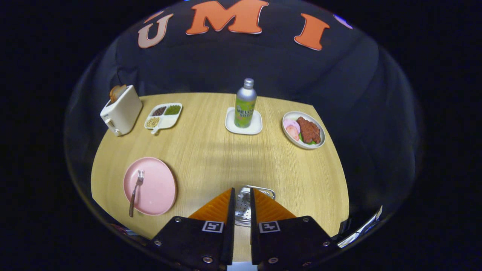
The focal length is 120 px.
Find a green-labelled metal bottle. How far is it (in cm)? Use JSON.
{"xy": [246, 96], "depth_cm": 31.4}
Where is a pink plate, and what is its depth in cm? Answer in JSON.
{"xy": [154, 200], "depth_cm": 23.6}
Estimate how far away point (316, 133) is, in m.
0.414
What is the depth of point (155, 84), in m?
0.561
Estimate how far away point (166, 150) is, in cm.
34.6
